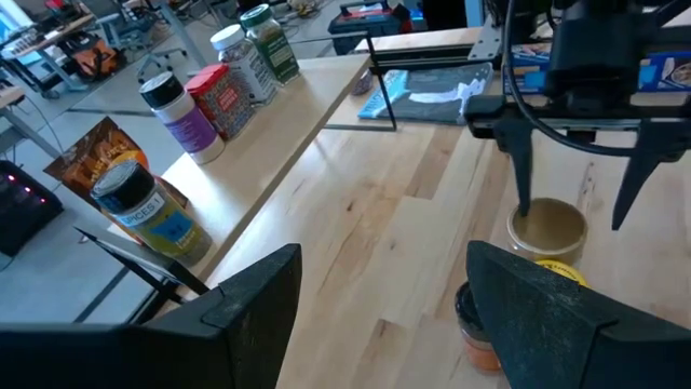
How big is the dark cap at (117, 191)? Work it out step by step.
Actual size ~ 4.3 cm
Opposite edges: (101, 206), (145, 168)
Size in the image = sqrt((145 - 101)**2 + (206 - 168)**2) = 58 px
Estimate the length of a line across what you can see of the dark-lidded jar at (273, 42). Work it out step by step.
Actual size ~ 4.1 cm
Opposite edges: (260, 51), (284, 36)
Size in the image = sqrt((284 - 260)**2 + (51 - 36)**2) = 28 px
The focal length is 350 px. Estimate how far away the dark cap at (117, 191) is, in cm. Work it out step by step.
Distance = focal length * actual size / size in the image = 350 * 4.3 / 58 = 25.9 cm
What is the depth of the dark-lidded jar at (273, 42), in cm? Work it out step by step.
Distance = focal length * actual size / size in the image = 350 * 4.1 / 28 = 51.2 cm
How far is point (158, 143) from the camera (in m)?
2.886
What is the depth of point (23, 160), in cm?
321.9
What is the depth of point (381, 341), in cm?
37.7
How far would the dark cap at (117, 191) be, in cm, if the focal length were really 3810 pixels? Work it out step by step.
Distance = focal length * actual size / size in the image = 3810 * 4.3 / 58 = 282.5 cm
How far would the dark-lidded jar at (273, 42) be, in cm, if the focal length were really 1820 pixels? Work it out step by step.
Distance = focal length * actual size / size in the image = 1820 * 4.1 / 28 = 266.5 cm
